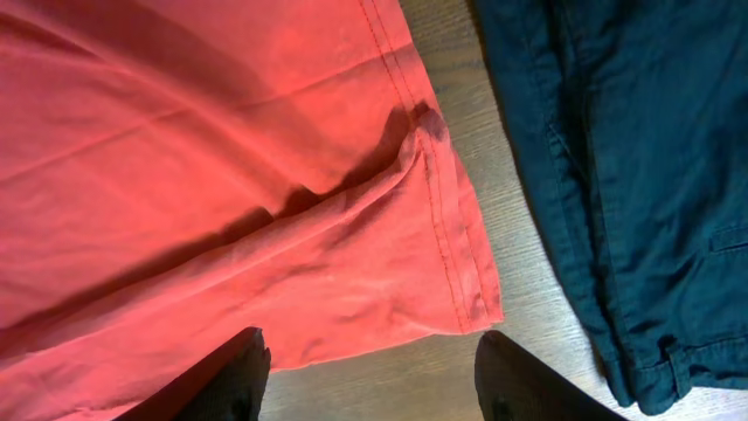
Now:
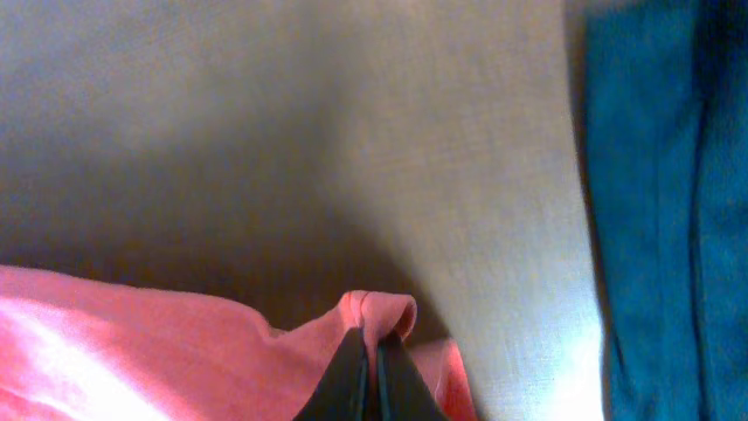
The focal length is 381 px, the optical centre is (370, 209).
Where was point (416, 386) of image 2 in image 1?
on the gripper
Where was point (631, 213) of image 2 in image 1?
out of view
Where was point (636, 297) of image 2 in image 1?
out of view
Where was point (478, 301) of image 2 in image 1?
out of view
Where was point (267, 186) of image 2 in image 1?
out of view
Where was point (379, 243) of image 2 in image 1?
out of view
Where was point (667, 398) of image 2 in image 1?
out of view
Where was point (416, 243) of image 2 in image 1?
out of view
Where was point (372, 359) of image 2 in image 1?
on the gripper
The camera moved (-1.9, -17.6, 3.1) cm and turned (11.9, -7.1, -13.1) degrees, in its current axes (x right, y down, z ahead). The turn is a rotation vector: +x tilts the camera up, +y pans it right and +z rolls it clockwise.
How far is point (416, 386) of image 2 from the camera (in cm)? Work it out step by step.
Match in image 1: it moves with the camera, so can't triangulate
Estimated depth: about 6.4 cm
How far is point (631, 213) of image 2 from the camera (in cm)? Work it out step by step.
Match in image 1: out of view, so can't triangulate
Estimated depth: about 16.0 cm
